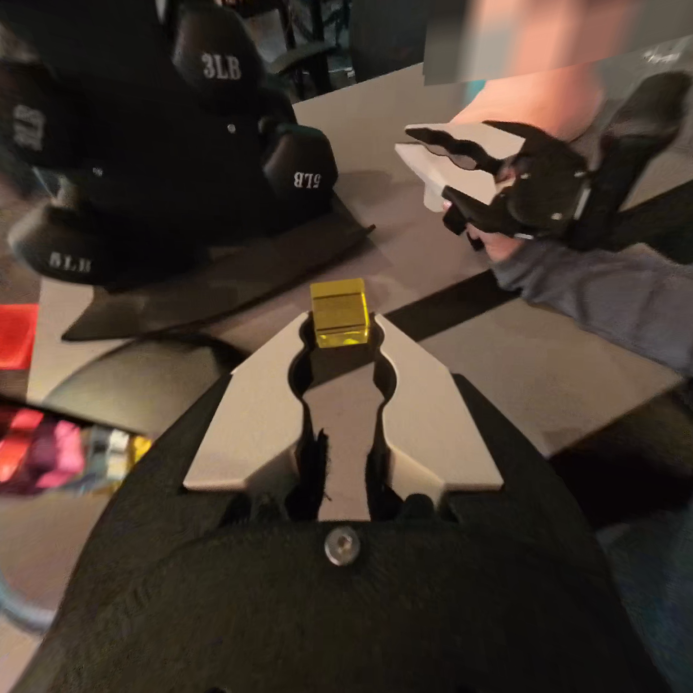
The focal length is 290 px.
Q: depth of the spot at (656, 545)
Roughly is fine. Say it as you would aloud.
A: Nine inches.
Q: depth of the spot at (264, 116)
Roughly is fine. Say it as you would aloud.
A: Twelve inches.
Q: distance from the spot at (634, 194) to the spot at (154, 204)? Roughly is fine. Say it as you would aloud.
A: Twenty-three inches.
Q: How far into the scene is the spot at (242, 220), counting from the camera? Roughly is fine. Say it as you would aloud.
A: Fourteen inches.
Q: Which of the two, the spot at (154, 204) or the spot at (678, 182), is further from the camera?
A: The spot at (678, 182).
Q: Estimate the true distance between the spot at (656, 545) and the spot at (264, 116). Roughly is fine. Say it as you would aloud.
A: Twenty-one inches.
